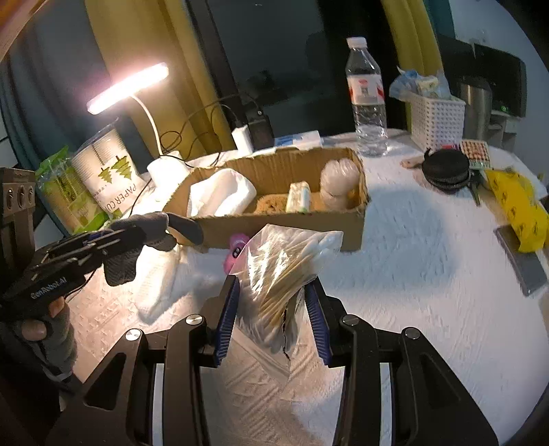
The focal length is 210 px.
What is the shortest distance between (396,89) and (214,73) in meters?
0.63

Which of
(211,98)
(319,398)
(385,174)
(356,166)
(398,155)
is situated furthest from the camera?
(211,98)

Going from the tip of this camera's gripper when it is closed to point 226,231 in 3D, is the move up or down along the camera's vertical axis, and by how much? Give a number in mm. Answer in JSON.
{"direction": "up", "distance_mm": 28}

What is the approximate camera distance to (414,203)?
0.795 ft

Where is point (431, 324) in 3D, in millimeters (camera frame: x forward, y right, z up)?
(135, 146, -91)

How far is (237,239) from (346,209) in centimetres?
13.4

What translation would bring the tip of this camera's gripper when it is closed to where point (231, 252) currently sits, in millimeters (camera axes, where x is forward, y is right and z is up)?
(97, -44, 6)

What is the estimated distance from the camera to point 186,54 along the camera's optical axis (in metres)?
0.42

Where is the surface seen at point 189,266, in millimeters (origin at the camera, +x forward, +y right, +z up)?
(271, -112, -58)

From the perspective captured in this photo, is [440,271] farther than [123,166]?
No

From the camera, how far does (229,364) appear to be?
16.5 cm

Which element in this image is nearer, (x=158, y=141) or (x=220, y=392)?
(x=220, y=392)

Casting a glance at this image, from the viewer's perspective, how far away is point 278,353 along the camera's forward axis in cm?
10.3

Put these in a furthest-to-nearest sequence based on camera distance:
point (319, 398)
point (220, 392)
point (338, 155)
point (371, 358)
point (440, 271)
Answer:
point (338, 155) → point (440, 271) → point (220, 392) → point (319, 398) → point (371, 358)

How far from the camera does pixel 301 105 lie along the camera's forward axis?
78.6 centimetres

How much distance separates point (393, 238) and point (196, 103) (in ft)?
2.10

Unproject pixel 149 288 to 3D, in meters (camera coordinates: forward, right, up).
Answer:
(0.239, -0.161, -0.084)

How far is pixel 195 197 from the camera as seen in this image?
319 mm

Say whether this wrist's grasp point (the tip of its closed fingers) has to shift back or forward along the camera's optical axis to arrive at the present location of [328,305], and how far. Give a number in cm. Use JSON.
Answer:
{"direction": "back", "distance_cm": 4.1}

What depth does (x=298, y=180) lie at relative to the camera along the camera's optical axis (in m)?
0.31

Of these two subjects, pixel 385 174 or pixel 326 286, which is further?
pixel 385 174

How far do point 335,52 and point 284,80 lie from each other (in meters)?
0.27

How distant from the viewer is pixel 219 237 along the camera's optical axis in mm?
256

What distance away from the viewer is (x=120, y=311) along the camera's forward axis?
0.774ft

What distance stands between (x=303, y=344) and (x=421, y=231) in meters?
0.19

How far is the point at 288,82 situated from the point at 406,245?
31.23 inches

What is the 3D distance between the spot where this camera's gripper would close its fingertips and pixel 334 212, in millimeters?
92
